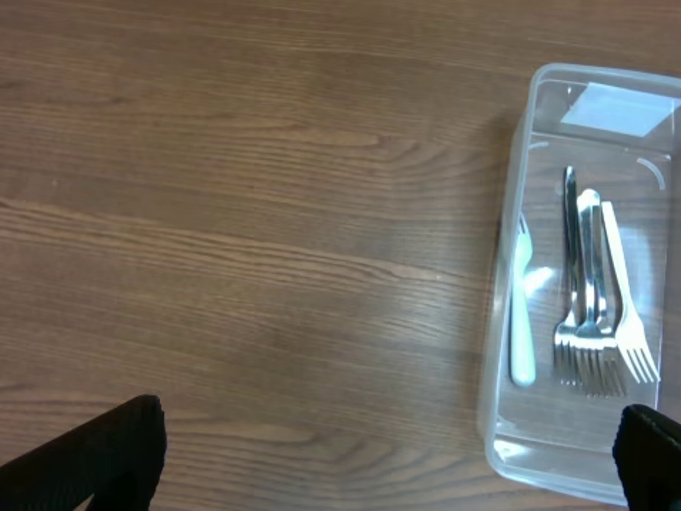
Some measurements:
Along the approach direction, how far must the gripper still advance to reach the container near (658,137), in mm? 370 millimeters
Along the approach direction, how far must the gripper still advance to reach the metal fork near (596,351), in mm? 264 millimeters
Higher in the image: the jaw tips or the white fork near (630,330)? the white fork near (630,330)
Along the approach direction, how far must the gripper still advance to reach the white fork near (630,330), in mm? 276 millimeters
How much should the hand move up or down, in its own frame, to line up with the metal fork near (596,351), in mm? 188 millimeters down
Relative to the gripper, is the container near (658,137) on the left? no
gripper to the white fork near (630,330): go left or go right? right
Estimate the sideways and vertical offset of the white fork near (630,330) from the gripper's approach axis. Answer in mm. 214 millimeters right; 173 millimeters down
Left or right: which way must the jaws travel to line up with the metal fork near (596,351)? right
